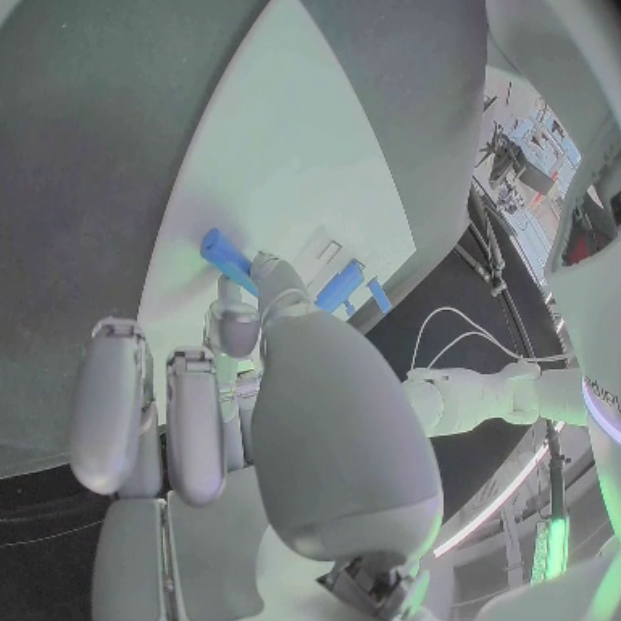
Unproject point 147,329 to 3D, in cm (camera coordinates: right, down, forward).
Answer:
(-11.2, 0.9, 12.3)

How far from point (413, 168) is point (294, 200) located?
5.51 inches

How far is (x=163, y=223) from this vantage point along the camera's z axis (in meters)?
0.087

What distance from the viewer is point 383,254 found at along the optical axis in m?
0.293

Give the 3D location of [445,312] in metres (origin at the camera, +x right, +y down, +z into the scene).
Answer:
(0.499, -0.004, 0.728)

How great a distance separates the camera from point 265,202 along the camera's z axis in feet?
0.392

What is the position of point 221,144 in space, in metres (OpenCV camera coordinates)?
(-0.036, -0.059, 0.081)

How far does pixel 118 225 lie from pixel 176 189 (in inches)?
1.23

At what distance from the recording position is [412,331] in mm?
784

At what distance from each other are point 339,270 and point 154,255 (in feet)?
0.500

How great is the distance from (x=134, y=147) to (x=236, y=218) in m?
0.062

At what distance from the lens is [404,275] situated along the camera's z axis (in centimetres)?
47.0

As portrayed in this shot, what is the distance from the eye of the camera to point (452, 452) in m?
0.903

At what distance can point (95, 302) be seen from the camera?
86 mm

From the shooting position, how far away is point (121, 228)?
0.075 m

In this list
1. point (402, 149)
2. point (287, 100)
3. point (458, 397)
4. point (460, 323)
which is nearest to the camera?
point (287, 100)

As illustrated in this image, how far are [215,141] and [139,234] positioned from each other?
5.2cm

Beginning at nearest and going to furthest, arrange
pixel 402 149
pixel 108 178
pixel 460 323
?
1. pixel 108 178
2. pixel 402 149
3. pixel 460 323

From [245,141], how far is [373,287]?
0.853ft

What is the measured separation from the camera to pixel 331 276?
204 mm

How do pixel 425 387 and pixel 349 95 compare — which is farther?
pixel 425 387

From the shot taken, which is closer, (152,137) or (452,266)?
(152,137)

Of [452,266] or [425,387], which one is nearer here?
[425,387]
